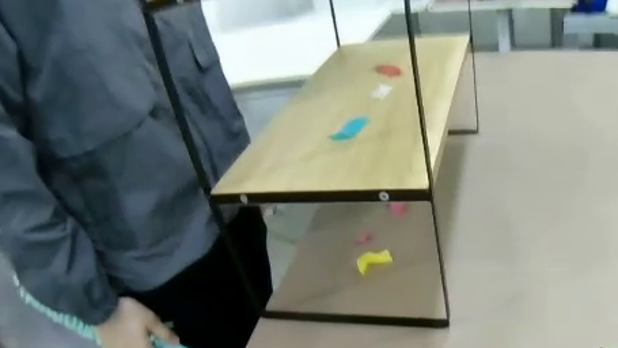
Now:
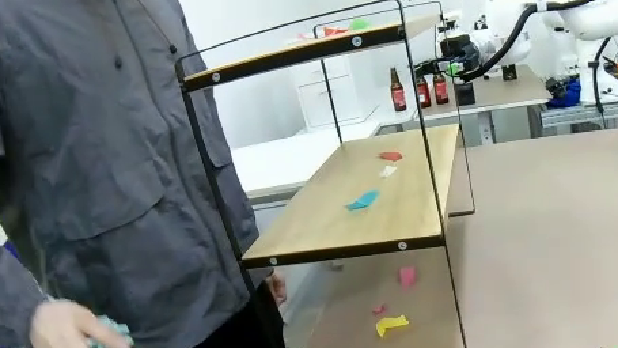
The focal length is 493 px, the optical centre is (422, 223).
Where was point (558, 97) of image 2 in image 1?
[584, 3]
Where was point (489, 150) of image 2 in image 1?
[502, 60]
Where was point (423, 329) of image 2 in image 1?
[405, 270]
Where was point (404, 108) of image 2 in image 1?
out of view
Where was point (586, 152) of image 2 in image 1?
[605, 76]
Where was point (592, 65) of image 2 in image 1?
out of view
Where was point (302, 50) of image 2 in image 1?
out of view
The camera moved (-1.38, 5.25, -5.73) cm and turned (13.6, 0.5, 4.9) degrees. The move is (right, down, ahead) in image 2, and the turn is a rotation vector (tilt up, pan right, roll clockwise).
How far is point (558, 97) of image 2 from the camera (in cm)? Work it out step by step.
Match in image 1: (584, 3)
Lens distortion: too large to triangulate
Depth by eye ~ 216.3 cm
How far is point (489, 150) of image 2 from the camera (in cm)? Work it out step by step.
Match in image 1: (502, 60)
Lens distortion: too large to triangulate
Depth by eye ~ 116.0 cm
